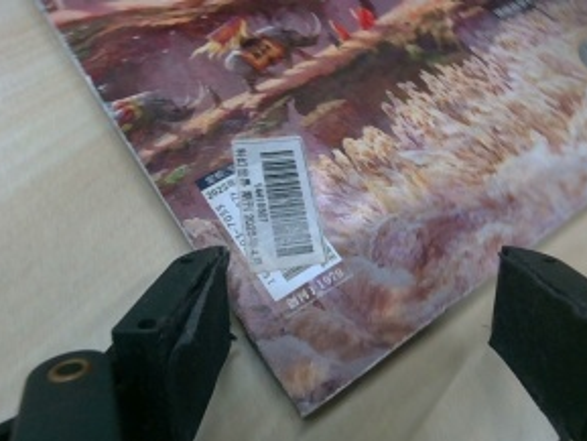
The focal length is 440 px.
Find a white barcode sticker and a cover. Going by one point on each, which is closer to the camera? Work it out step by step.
White barcode sticker: at (283, 236), depth ~ 11.2 cm
Cover: at (460, 114), depth ~ 13.8 cm
Comparison: 11.2 < 13.8
Closer to the camera: white barcode sticker
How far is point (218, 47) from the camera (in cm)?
13.7
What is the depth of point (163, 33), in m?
0.136
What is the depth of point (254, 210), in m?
0.114
